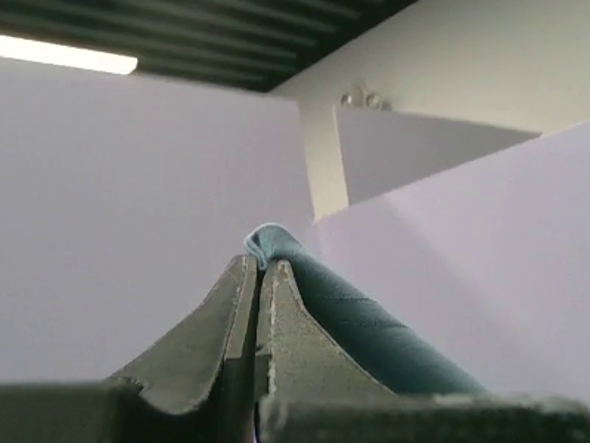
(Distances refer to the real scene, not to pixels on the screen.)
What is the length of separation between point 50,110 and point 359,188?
69.5 centimetres

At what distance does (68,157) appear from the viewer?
2.951 ft

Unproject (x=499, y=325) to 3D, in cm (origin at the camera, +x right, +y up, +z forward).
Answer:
(33.4, -16.9, 95.4)

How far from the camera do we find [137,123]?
0.997m

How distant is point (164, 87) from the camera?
3.457 ft

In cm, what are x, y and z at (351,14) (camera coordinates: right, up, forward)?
(27.0, 98.4, 266.3)

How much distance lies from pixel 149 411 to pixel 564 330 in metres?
0.941

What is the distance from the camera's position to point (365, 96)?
9.276 ft

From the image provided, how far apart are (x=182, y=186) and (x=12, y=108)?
30.8 cm

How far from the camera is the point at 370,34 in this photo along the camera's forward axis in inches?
109.81

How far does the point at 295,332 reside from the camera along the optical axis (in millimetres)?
96

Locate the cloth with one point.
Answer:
(372,325)

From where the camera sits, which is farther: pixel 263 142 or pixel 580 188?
pixel 263 142

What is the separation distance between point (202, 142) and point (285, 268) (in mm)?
981

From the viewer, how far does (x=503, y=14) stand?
2.286 meters

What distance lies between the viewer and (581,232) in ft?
2.752

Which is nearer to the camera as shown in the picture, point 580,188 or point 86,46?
point 580,188

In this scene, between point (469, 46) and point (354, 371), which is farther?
point (469, 46)
